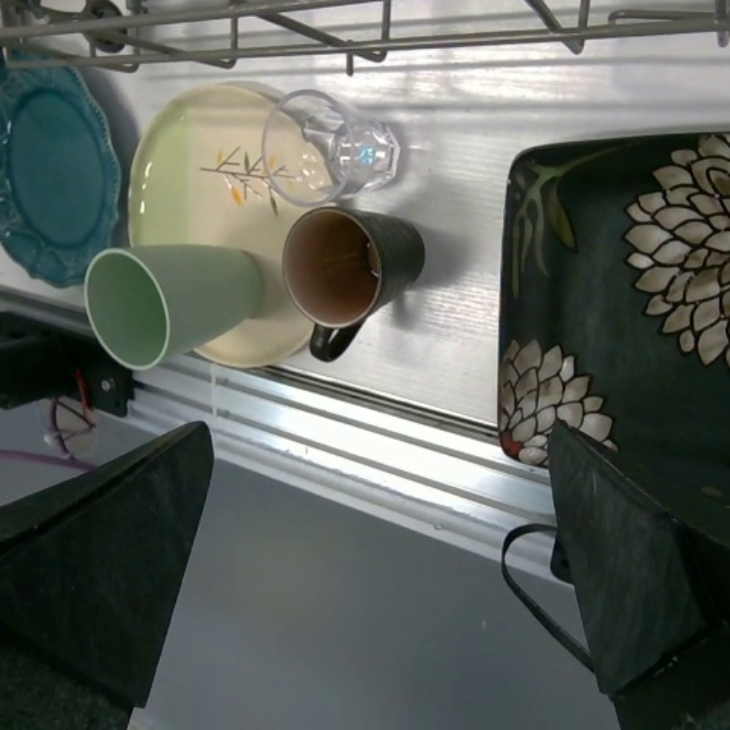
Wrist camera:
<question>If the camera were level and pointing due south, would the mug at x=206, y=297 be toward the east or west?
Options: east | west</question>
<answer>east</answer>
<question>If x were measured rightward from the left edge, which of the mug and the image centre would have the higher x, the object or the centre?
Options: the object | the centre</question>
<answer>the centre</answer>
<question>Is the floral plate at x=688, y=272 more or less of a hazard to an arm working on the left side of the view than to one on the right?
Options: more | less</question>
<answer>less</answer>
